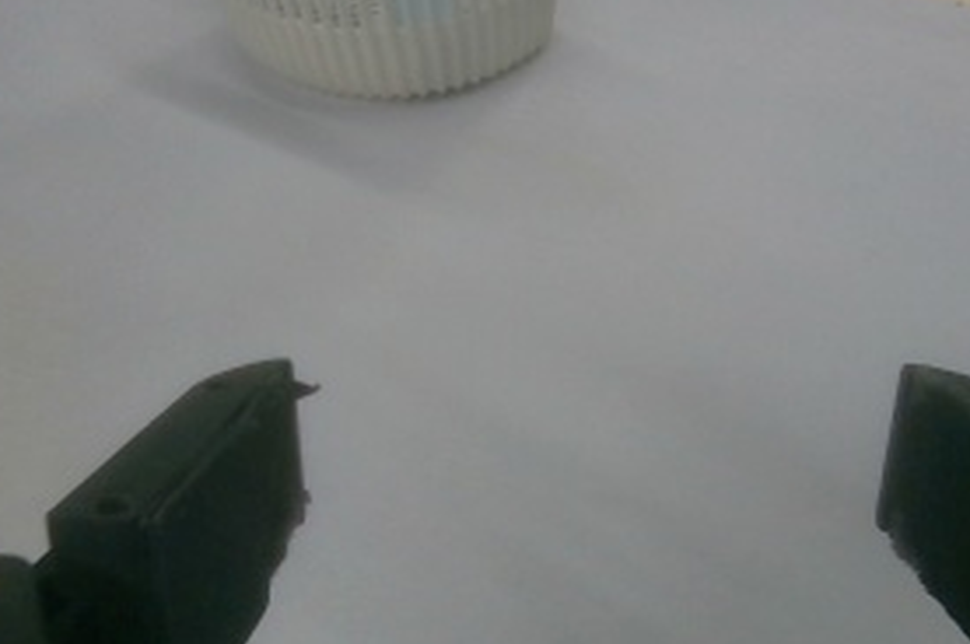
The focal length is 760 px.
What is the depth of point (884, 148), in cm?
26.7
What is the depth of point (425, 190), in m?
0.263
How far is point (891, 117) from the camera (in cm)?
27.9
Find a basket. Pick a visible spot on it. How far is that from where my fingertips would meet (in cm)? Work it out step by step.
Where the fingertips would meet: pixel (580, 394), depth ≈ 11.2 cm
Basket: pixel (383, 12), depth ≈ 27.0 cm
Ahead = object depth - fingertip depth = 27.0 - 11.2 = 15.8 cm
Right of the fingertips ≈ -5.8 cm
Down from the fingertips ≈ -12.7 cm
Straight-line distance = √(ahead² + right² + down²) = √(15.8² + (-5.8)² + (-12.7)²) = 21.1 cm
